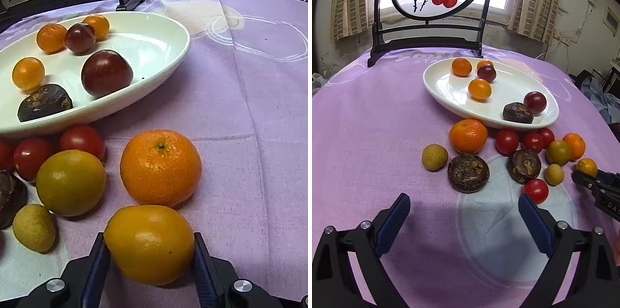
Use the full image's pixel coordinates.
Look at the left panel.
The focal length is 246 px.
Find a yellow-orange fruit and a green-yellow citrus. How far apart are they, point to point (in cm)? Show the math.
Yellow-orange fruit: at (149, 257), depth ≈ 9.6 cm
Green-yellow citrus: at (71, 182), depth ≈ 12.4 cm
Difference across the image ≈ 5.0 cm
Depth difference = 12.4 - 9.6 = 2.8 cm
Total distance = sqrt(difference across the image^2 + depth difference^2) = sqrt(5.0^2 + 2.8^2) = 5.7 cm
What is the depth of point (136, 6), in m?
0.382
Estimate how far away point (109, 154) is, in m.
0.170
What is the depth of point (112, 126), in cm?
18.7
